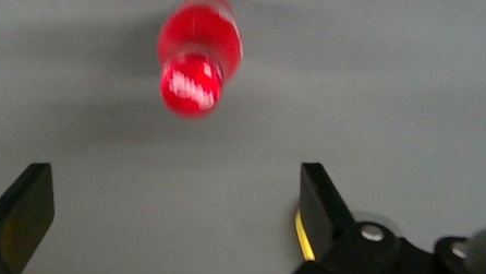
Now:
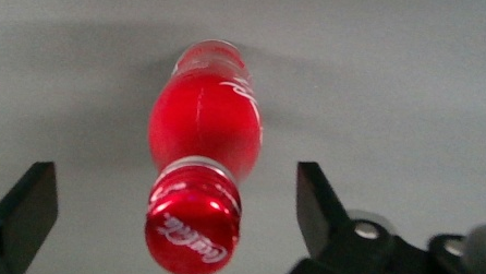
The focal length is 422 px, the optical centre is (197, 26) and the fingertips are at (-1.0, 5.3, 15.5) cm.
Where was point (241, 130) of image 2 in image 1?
[225, 39]
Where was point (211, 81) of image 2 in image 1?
[202, 11]
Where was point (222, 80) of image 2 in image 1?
[211, 11]
